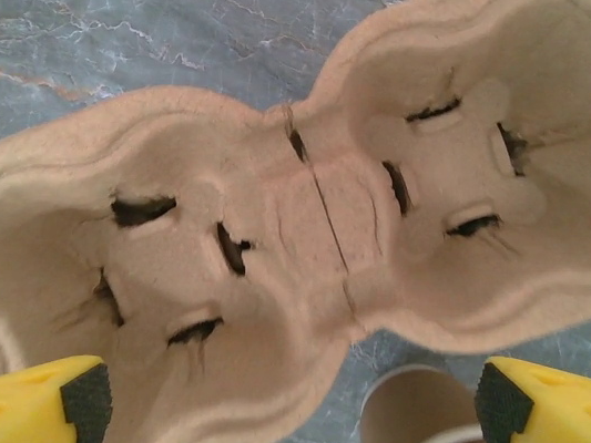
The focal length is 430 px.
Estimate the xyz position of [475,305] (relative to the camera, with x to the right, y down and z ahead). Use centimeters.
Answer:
(5.4, 2.5, 13.1)

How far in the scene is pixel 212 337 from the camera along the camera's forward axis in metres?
0.153

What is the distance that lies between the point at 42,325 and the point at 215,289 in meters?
0.055

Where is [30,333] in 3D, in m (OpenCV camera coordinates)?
(-0.075, 0.032, 0.121)

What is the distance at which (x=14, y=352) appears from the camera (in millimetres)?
116

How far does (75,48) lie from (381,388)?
0.245 meters

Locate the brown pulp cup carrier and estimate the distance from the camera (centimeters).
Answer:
[298, 228], 12.3 centimeters

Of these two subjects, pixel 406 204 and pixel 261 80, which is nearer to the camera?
pixel 406 204

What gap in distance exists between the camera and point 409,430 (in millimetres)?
175

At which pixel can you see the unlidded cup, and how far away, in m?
[420,428], 0.170 m

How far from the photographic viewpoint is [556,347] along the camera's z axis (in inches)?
9.73

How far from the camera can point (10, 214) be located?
4.70 inches

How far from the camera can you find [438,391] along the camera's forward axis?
0.200 meters

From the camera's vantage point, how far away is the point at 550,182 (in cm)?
15.1

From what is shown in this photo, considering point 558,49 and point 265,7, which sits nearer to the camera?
point 558,49

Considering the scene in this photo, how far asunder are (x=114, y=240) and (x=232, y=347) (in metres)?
0.056

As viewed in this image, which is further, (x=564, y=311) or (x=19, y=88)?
(x=19, y=88)

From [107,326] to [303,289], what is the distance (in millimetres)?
75

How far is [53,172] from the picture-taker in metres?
0.115
